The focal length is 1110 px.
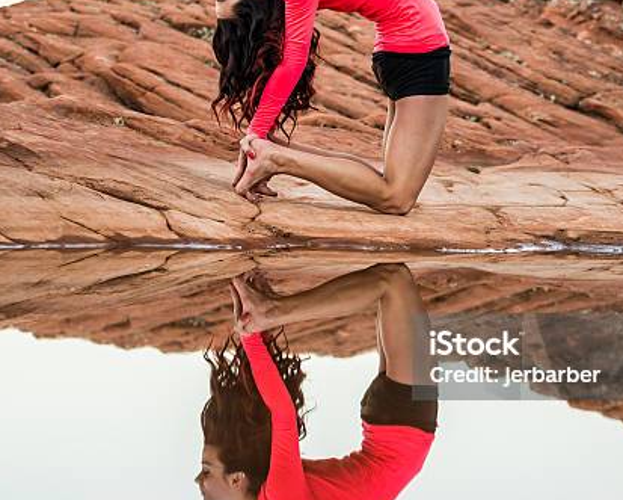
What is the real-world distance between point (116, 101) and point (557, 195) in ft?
28.8

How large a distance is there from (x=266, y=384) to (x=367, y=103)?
15043mm

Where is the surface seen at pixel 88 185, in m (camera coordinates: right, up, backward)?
(-1.79, 0.52, -8.94)

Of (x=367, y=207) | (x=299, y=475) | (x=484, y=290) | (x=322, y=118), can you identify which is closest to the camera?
(x=299, y=475)

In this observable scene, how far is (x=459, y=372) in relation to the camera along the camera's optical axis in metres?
3.92

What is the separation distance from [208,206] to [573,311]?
4.11 meters

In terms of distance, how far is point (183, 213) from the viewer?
28.2ft

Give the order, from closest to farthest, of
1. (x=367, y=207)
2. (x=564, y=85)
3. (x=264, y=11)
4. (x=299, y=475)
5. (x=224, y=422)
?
1. (x=299, y=475)
2. (x=224, y=422)
3. (x=264, y=11)
4. (x=367, y=207)
5. (x=564, y=85)

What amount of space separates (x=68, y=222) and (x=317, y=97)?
10523 mm

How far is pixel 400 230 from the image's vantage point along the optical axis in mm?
8489

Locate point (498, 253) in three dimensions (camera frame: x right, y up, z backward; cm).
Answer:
(143, -2, -846)

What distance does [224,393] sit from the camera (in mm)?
3508

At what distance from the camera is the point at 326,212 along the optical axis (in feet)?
28.6

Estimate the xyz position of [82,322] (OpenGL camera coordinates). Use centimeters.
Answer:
(-99, -31, -482)

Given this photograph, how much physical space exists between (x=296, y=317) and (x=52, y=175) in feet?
14.8

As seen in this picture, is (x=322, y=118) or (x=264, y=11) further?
(x=322, y=118)

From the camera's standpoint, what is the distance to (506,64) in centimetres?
2389

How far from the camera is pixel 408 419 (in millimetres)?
3256

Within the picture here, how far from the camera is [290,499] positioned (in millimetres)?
2543

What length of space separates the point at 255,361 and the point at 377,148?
9.54 m

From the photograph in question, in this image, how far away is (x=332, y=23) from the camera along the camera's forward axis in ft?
77.3

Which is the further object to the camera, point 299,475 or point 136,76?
point 136,76
